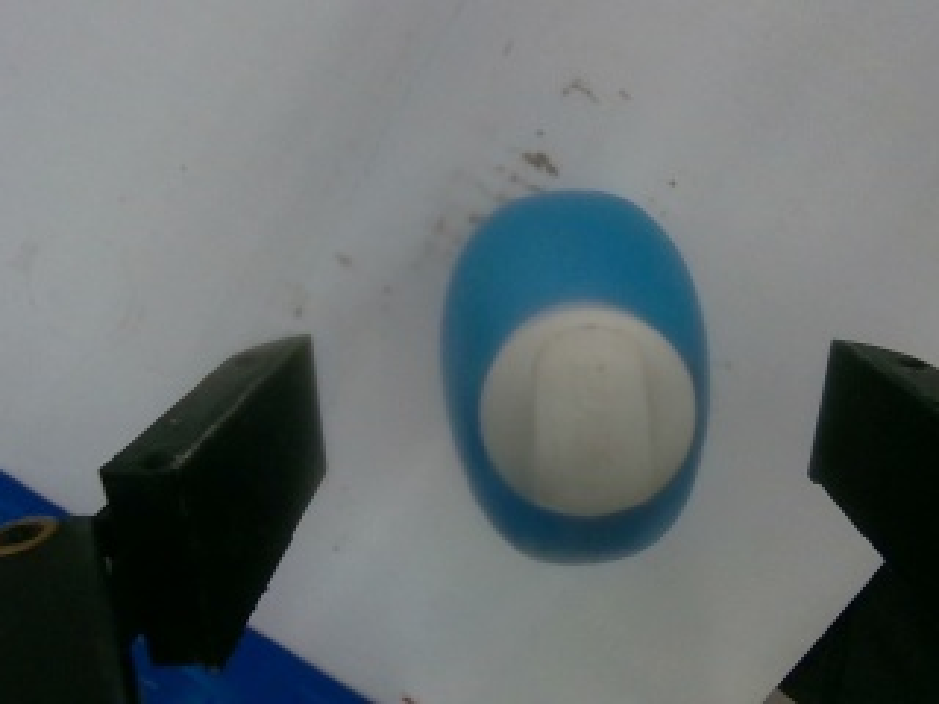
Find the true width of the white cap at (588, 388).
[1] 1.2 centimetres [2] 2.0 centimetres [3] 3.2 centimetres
3
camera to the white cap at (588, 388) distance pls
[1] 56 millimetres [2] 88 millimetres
2
